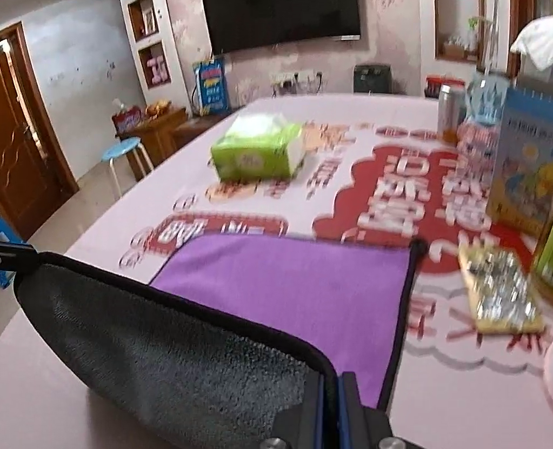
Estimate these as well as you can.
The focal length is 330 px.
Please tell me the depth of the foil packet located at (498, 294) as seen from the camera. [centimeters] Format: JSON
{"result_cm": 26.2}
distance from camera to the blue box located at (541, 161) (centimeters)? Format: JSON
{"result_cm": 27.9}
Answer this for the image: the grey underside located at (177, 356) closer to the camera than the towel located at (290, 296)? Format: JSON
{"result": true}
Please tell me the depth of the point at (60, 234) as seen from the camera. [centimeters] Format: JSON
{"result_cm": 243.9}
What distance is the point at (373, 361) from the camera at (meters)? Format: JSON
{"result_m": 0.242}
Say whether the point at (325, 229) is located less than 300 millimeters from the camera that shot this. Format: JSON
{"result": false}
